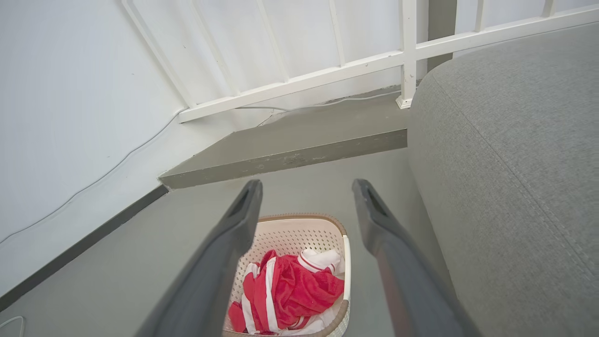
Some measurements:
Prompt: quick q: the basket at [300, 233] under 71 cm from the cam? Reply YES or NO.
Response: YES.

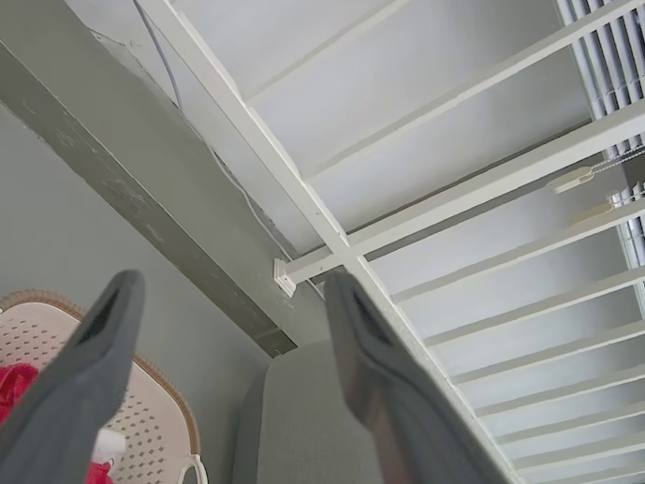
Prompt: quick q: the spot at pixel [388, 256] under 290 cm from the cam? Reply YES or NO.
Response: YES.

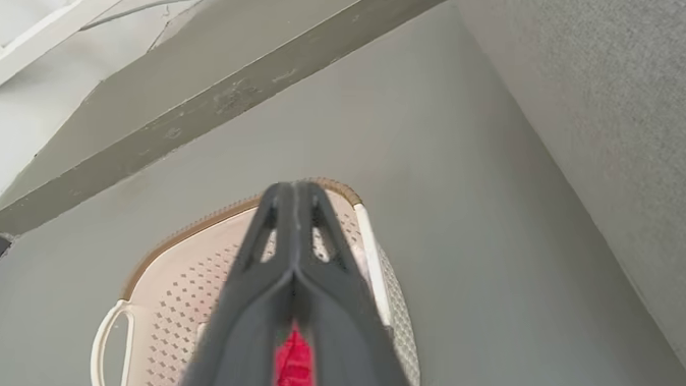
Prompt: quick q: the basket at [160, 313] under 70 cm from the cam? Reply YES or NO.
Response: YES.

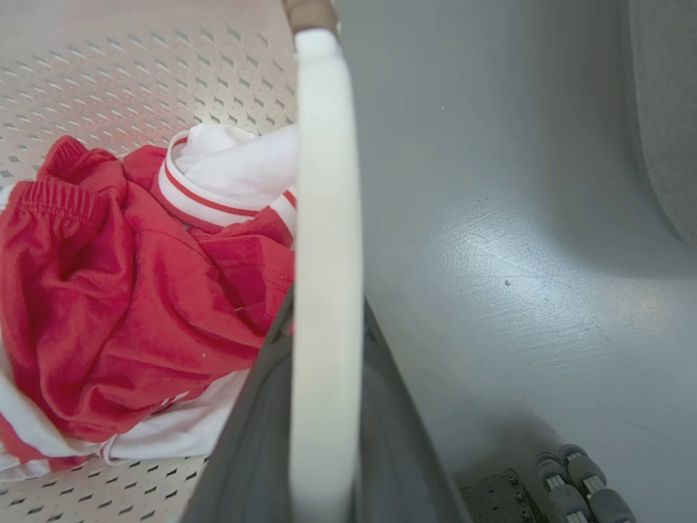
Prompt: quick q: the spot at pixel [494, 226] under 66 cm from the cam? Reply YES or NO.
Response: YES.

